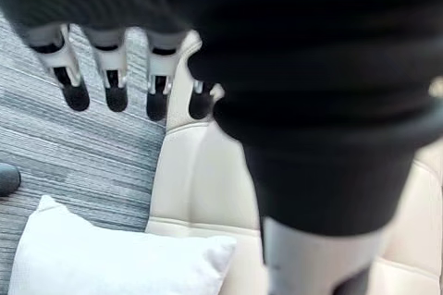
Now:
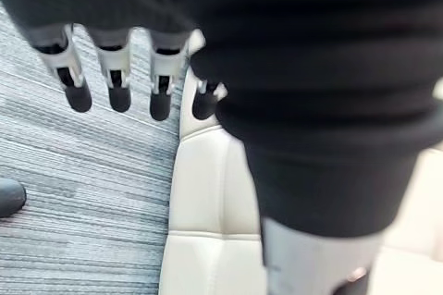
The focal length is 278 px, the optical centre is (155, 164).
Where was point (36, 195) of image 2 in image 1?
[30, 178]
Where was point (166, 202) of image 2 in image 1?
[150, 191]
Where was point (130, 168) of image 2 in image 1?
[119, 158]
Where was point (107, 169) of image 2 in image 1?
[97, 158]
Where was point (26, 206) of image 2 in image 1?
[21, 188]
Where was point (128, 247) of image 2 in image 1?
[112, 228]
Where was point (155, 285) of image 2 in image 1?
hidden
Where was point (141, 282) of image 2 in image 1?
hidden
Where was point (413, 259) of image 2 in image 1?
hidden
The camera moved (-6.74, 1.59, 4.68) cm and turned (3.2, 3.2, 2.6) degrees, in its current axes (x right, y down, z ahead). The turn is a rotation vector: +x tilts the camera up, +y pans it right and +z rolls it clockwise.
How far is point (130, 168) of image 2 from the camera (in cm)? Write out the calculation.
Same point in image 1: (119, 158)
Lens distortion: small
Without the rotation = (119, 158) rotated by (-3.2, -3.2, -2.6) degrees = (103, 176)
Shift in x = 103 − 130 = -27 px
Pixels from centre = 103 − 155 = -52 px
Depth = (focal length × move right − pixels from centre × move ahead) ÷ shift = (278 × (-6.74) − (-52) × 4.68) ÷ (-27) = (-1873.72 − (-243.36)) ÷ (-27) = -1630.36 ÷ (-27) = 60.4 cm
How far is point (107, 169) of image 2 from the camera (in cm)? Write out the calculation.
Same point in image 1: (97, 158)
Lens distortion: small
Without the rotation = (97, 158) rotated by (-3.2, -3.2, -2.6) degrees = (81, 177)
Shift in x = 81 − 107 = -26 px
Pixels from centre = 81 − 155 = -74 px
Depth = (focal length × move right − pixels from centre × move ahead) ÷ shift = (278 × (-6.74) − (-74) × 4.68) ÷ (-26) = (-1873.72 − (-346.32)) ÷ (-26) = -1527.4 ÷ (-26) = 58.7 cm
